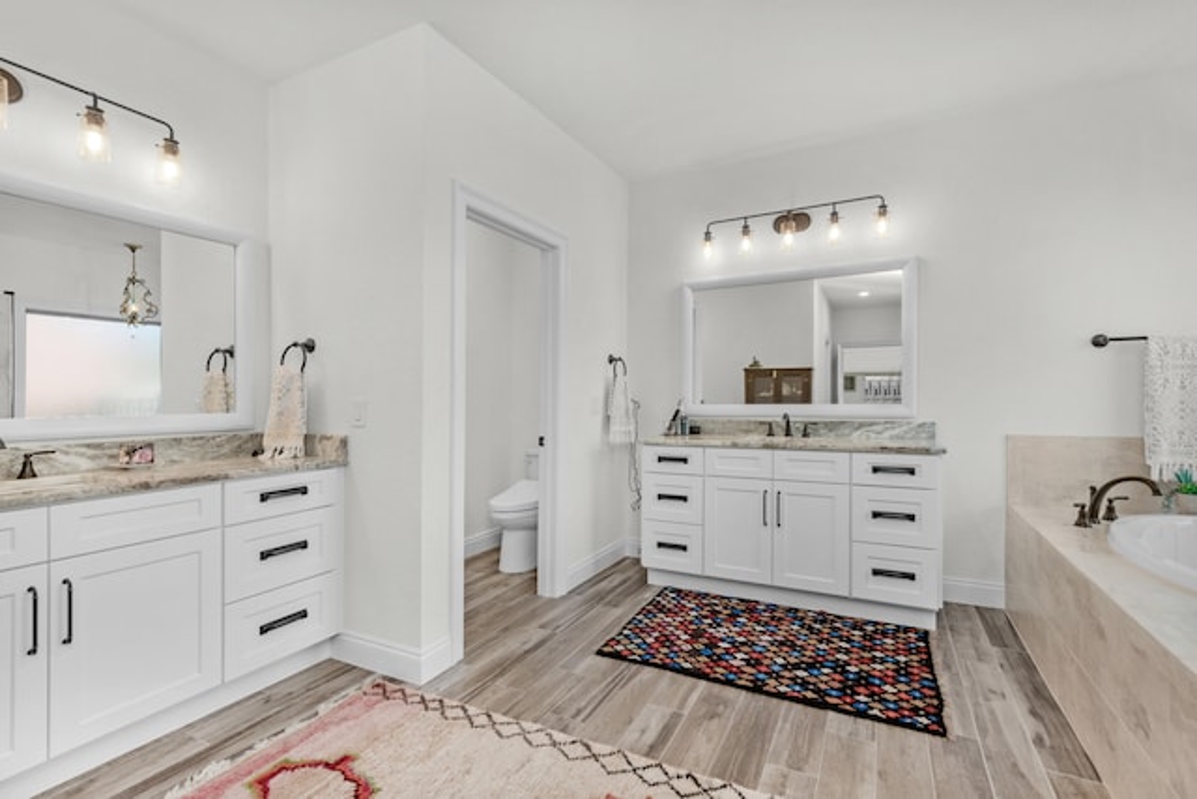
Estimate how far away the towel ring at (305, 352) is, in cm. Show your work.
Opposite edges: (278, 364), (315, 341)
True size ≈ 19.3 cm
Apparent size = sqrt((315 - 278)^2 + (364 - 341)^2) = 44 px
Focal length ≈ 590 px
Distance = focal length * true size / apparent size = 590 * 19.3 / 44 = 258.8 cm
